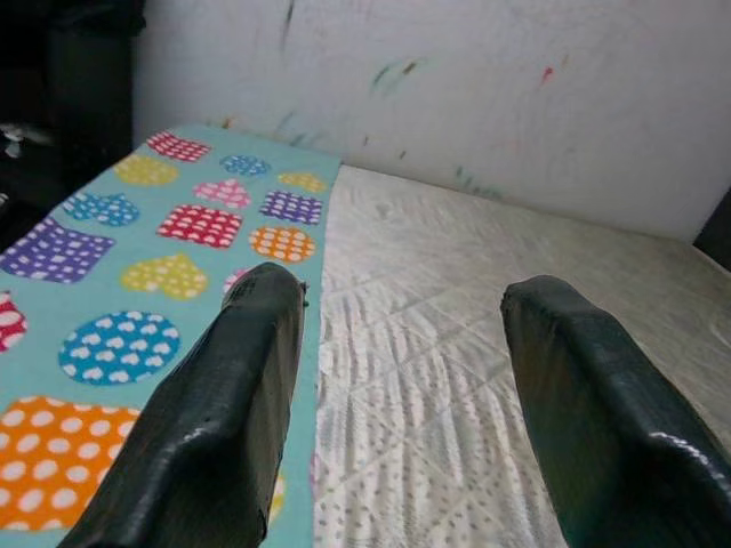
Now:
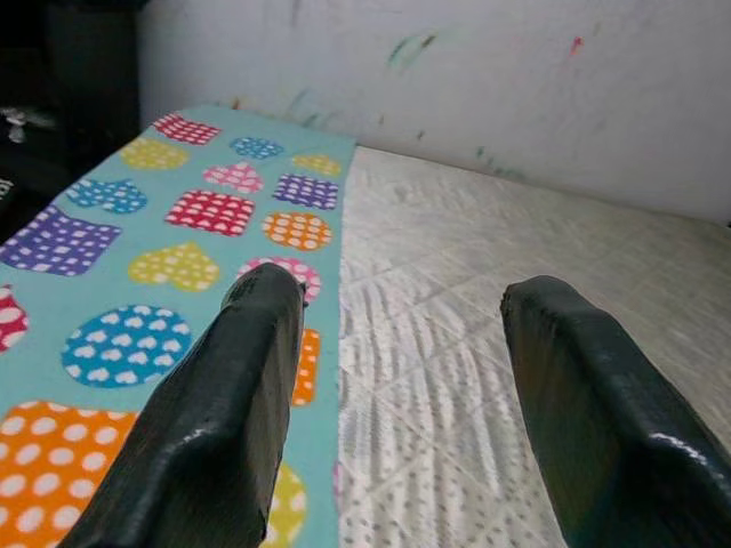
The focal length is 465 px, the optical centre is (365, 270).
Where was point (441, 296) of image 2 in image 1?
[416, 306]
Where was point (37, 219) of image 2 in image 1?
[35, 230]
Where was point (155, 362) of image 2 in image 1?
[147, 363]
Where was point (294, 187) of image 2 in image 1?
[280, 203]
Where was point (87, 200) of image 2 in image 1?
[82, 213]
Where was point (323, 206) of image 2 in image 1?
[308, 221]
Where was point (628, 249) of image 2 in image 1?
[597, 265]
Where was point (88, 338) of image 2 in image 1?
[83, 340]
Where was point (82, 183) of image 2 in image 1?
[78, 196]
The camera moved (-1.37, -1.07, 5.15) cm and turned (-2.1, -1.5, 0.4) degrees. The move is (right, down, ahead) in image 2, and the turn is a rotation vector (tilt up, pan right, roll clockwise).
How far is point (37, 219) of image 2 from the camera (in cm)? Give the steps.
Match in image 1: (35, 230)
Lens distortion: small
Without the rotation = (35, 230) rotated by (2.1, 1.5, -0.4) degrees = (51, 216)
Shift in x = 51 - 37 = 14 px
Pixels from centre = 51 - 365 = -314 px
Depth = (focal length · move right - pixels from centre · move ahead) / shift = (465 · (-1.37) - (-314) · 5.15) / 14 = (-637.05 - (-1617.1)) / 14 = 980.05 / 14 = 70.0 cm
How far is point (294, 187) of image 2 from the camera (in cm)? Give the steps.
Match in image 1: (280, 203)
Lens distortion: small
Without the rotation = (280, 203) rotated by (2.1, 1.5, -0.4) degrees = (292, 186)
Shift in x = 292 - 294 = -2 px, too small to triangulate
Estimated depth ≈ 99.8 cm
